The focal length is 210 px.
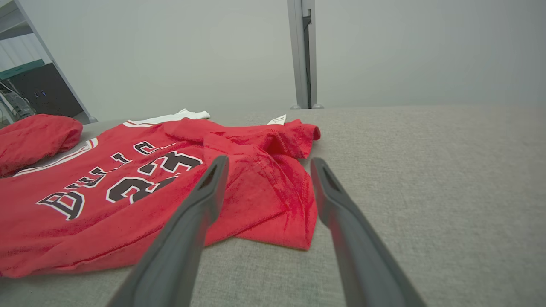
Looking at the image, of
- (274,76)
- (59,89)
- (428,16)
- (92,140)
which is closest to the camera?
(92,140)

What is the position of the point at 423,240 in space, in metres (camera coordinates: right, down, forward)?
(0.111, 0.065, 0.149)

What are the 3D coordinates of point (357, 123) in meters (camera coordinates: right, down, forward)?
(0.123, -0.040, 0.300)

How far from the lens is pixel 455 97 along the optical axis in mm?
534

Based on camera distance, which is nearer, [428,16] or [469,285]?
[469,285]

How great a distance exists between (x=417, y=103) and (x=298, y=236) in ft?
1.96

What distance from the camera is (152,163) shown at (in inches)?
10.25

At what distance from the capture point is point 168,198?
189 mm

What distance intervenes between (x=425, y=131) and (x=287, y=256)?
9.16 inches

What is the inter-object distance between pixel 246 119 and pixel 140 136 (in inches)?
6.73

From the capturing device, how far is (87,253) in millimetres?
160

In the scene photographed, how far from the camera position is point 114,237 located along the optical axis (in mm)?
163

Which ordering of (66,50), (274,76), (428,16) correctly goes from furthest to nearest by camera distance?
(66,50)
(274,76)
(428,16)

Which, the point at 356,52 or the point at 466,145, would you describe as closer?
the point at 466,145

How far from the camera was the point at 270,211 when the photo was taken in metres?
0.18

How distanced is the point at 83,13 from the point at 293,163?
89.8 cm

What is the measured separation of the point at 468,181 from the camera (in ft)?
0.60

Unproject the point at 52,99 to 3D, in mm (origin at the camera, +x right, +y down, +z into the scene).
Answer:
(-1748, -410, 1583)

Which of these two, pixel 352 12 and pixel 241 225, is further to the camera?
pixel 352 12

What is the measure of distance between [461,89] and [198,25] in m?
0.73

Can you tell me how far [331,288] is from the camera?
134 millimetres

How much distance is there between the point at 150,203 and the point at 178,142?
0.406 feet

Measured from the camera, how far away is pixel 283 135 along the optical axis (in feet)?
0.76
